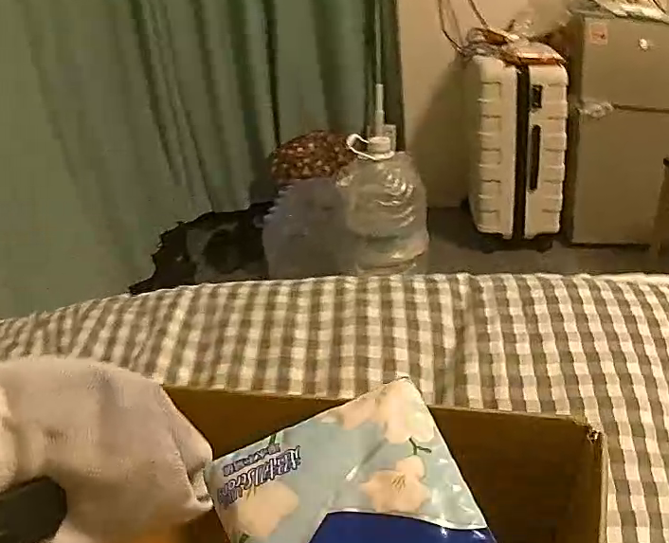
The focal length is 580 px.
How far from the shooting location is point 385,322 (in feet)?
1.412

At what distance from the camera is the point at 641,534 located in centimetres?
26.8

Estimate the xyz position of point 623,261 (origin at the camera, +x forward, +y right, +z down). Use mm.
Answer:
(1789, 952, -72)

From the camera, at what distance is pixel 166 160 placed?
218.8 centimetres

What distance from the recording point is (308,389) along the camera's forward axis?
0.392 metres

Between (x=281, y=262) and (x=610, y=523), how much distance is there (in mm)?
1636

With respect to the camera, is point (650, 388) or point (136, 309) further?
point (136, 309)

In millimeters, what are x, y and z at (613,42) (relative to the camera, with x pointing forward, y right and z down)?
(1554, 808, -748)

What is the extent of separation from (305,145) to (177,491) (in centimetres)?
211.4

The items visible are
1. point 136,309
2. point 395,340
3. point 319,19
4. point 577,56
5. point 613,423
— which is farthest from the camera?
point 319,19

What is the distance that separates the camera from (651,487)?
0.289 metres

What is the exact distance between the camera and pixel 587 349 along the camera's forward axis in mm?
376

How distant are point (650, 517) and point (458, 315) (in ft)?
0.683

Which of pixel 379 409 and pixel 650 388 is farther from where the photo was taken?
pixel 650 388

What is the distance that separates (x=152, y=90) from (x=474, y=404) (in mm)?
2033

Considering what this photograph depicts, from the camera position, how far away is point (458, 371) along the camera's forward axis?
0.381 metres

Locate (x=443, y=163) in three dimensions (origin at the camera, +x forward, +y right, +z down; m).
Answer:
(2.204, 0.407, -0.424)

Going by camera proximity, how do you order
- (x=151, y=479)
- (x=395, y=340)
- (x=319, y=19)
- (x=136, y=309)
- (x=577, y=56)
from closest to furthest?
(x=151, y=479) → (x=395, y=340) → (x=136, y=309) → (x=577, y=56) → (x=319, y=19)

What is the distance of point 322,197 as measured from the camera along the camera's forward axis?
1.908 metres

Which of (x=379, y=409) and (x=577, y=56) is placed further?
(x=577, y=56)

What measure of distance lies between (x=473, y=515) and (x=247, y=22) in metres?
2.210

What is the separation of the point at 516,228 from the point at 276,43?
1122 millimetres

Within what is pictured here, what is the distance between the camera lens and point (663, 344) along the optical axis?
37.3 centimetres
